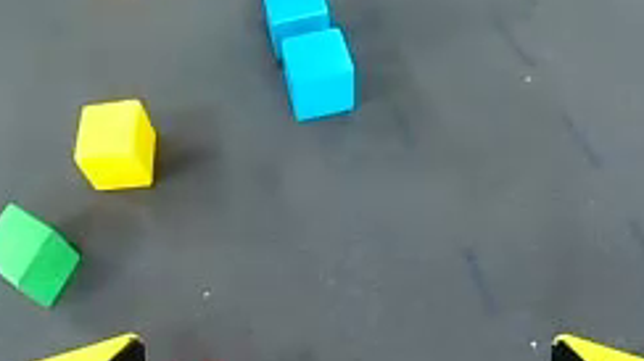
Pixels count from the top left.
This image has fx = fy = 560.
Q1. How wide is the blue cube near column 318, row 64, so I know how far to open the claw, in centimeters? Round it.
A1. 3 cm

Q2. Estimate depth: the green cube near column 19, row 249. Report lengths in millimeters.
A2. 198 mm

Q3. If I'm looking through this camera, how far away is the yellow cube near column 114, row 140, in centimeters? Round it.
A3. 23 cm

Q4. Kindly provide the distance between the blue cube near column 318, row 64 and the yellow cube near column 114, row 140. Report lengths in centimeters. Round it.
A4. 10 cm

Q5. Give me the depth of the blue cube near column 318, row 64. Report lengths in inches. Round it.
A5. 10 in

